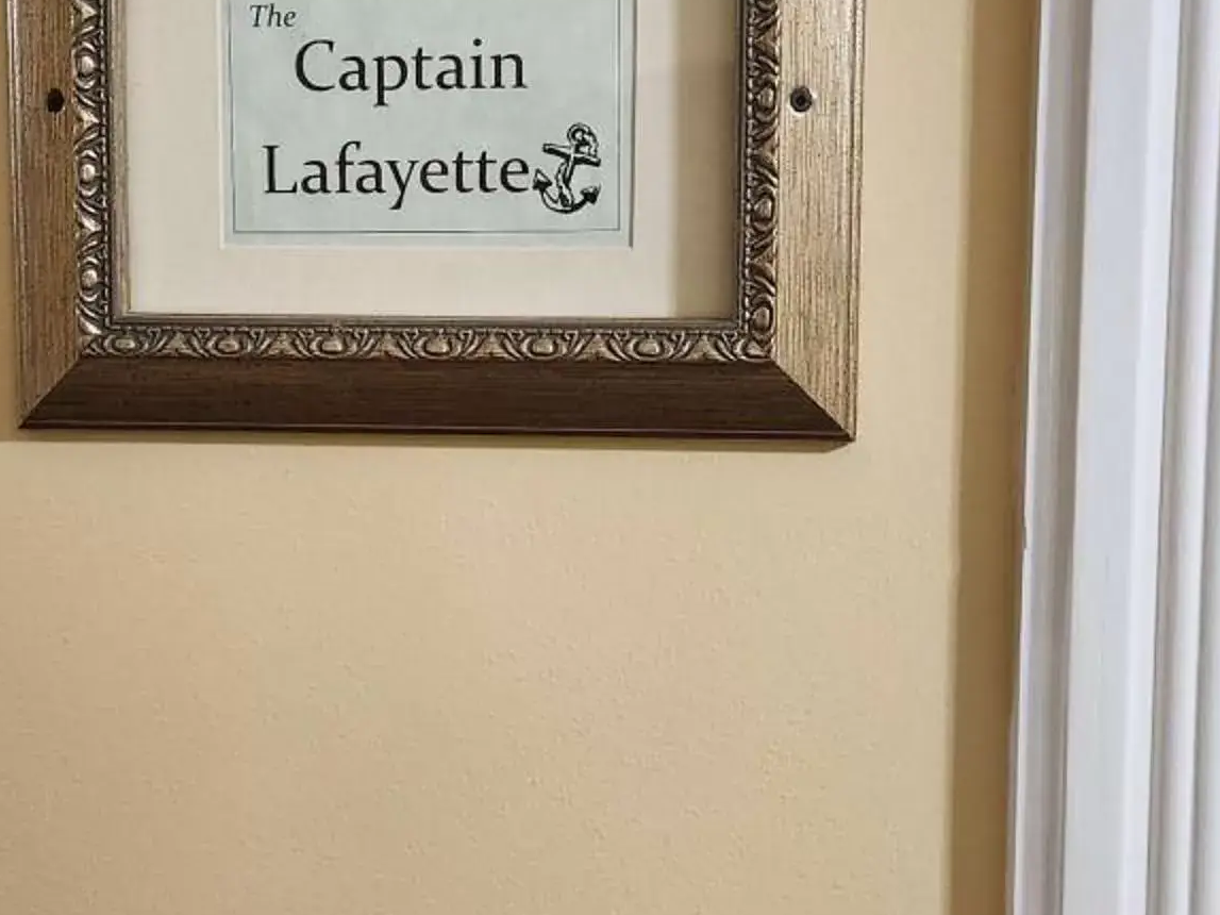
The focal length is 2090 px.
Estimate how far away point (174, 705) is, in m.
0.611
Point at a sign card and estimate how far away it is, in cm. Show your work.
Location: (430, 102)
Edges: (226, 102), (634, 99)
Span in the image = √((634 − 226)² + (102 − 99)²) = 408 px
Physical span ≈ 11.4 cm
Depth = focal length × physical span ÷ span in the image = 2090 × 11.4 ÷ 408 = 58.4 cm
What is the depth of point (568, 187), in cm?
58.0
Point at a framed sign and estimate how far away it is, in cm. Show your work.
Location: (439, 89)
Edges: (18, 89), (854, 83)
Span in the image = √((854 − 18)² + (89 − 83)²) = 836 px
Physical span ≈ 23.3 cm
Depth = focal length × physical span ÷ span in the image = 2090 × 23.3 ÷ 836 = 58.2 cm
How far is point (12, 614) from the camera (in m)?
0.616
